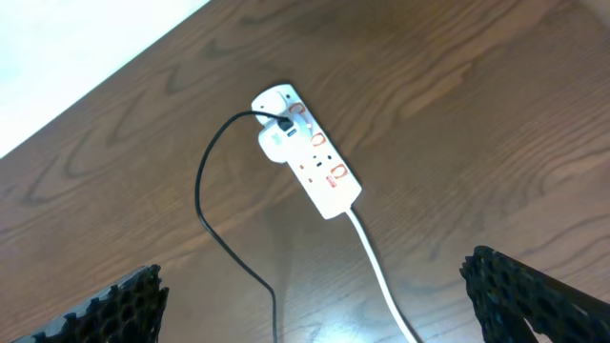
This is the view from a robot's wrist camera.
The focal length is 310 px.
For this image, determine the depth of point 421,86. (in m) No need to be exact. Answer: 0.44 m
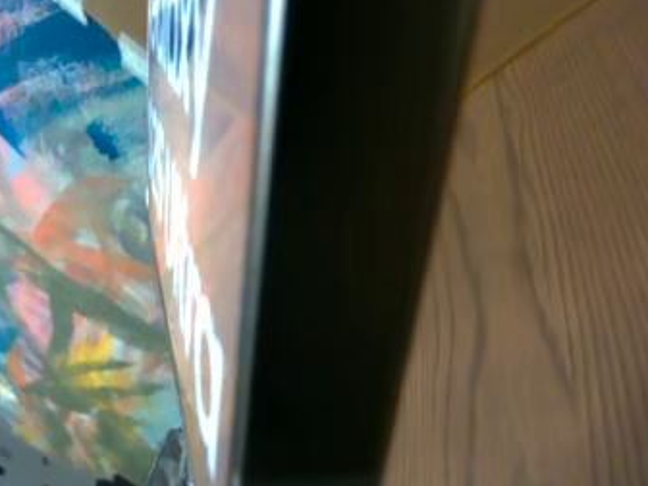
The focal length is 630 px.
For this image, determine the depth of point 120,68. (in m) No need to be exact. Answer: 0.79 m
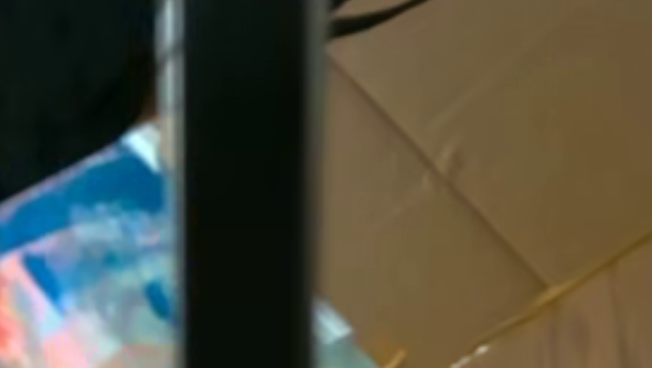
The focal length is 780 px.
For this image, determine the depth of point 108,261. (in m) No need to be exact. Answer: 0.94 m
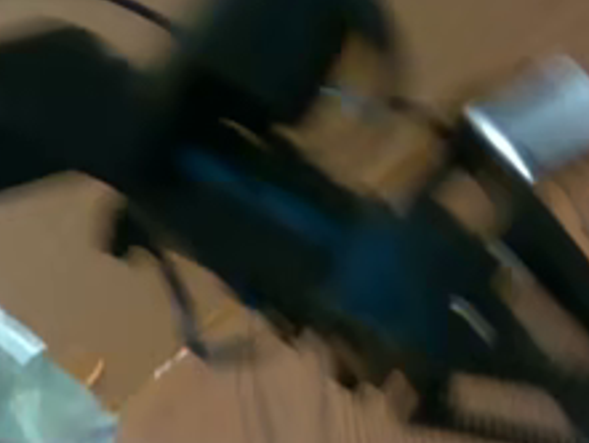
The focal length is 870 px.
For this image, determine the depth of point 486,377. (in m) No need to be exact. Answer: 0.28 m
